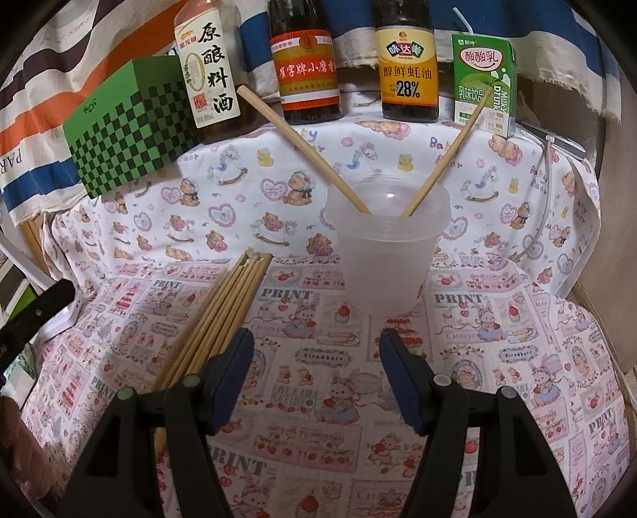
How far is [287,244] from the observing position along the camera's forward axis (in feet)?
0.922

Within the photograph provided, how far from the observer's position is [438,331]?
0.187m

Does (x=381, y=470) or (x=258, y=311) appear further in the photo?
(x=258, y=311)

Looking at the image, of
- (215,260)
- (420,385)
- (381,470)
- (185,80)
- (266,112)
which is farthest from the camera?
(215,260)

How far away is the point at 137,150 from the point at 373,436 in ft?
1.092

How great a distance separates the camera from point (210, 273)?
11.34 inches

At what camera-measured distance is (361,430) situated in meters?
0.136

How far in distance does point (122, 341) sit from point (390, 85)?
0.396 metres

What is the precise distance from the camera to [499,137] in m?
0.162

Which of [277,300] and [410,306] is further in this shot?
[277,300]

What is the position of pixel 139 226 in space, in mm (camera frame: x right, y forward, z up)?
(-255, 278, 61)

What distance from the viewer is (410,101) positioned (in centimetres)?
17.2

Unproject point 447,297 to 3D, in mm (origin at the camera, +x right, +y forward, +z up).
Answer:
(128, 214, -28)

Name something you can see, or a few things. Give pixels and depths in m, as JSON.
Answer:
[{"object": "translucent plastic cup", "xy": [385, 255], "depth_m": 0.157}]

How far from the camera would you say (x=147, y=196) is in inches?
9.63

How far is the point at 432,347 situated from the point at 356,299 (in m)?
0.079

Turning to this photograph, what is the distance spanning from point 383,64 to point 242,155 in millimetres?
165

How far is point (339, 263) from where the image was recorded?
27.3 cm
